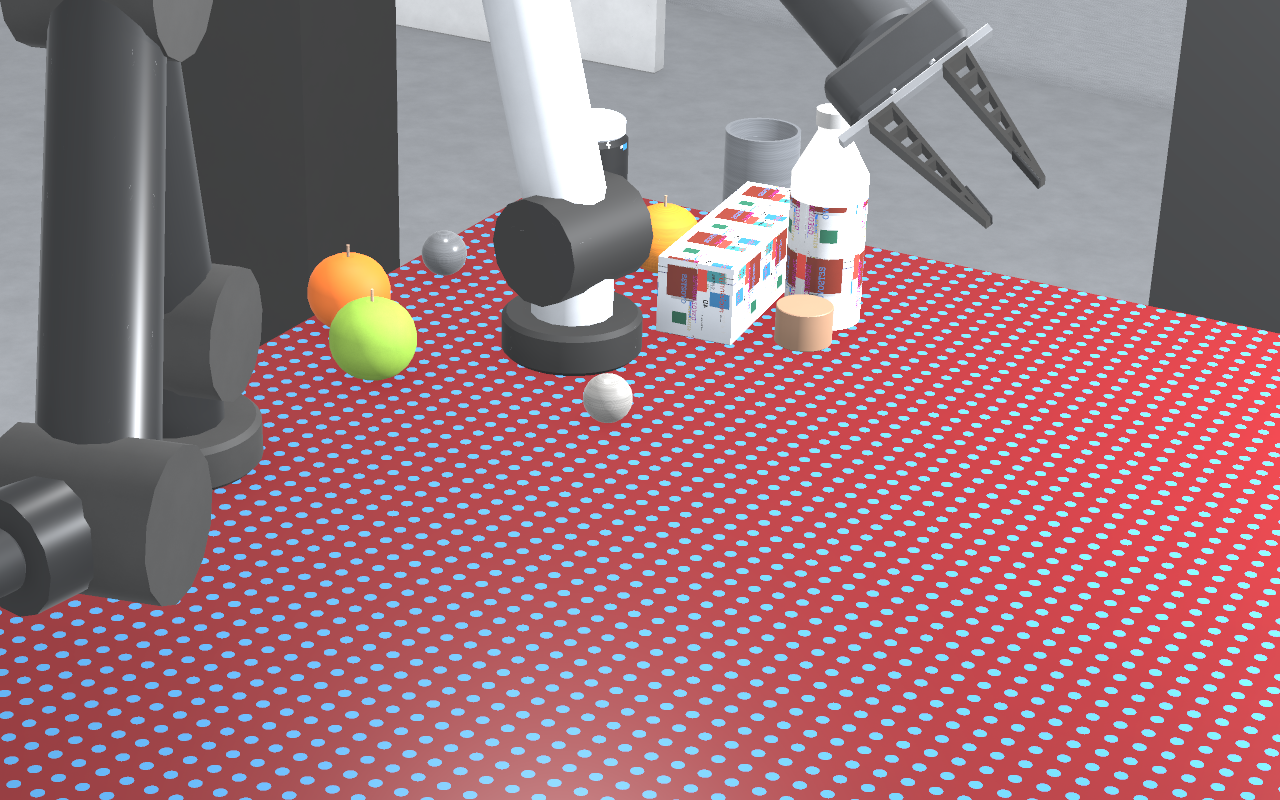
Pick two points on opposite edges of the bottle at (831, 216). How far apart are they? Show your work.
Real size ~ 6.4 cm
Opposite edges: (789, 214), (866, 219)
Size in pixels = sqrt((866 - 789)**2 + (219 - 214)**2) = 77 px
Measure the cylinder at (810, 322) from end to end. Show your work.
Real size ~ 4.8 cm
Opposite edges: (775, 321), (832, 324)
Size in pixels = sqrt((832 - 775)**2 + (324 - 321)**2) = 57 px
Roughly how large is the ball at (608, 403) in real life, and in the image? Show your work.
Real size ~ 3.8 cm
Opposite edges: (608, 373), (608, 422)
Size in pixels = 422 - 373 = 49 px
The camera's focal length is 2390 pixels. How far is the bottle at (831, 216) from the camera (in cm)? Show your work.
Distance from the camera = focal length * real size / size in pixels = 2390 * 6.4 / 77 = 198.6 cm
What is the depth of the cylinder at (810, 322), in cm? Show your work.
Distance from the camera = focal length * real size / size in pixels = 2390 * 4.8 / 57 = 201.3 cm
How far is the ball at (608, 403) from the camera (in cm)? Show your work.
Distance from the camera = focal length * real size / size in pixels = 2390 * 3.8 / 49 = 185.3 cm
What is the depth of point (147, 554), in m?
1.388
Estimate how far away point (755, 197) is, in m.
2.121
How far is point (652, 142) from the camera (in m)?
4.490
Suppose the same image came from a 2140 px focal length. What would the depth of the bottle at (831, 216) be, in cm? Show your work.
Distance from the camera = focal length * real size / size in pixels = 2140 * 6.4 / 77 = 177.9 cm
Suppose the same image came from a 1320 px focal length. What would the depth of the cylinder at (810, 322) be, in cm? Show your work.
Distance from the camera = focal length * real size / size in pixels = 1320 * 4.8 / 57 = 111.2 cm
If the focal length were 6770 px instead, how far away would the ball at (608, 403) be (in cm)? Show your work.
Distance from the camera = focal length * real size / size in pixels = 6770 * 3.8 / 49 = 525.0 cm
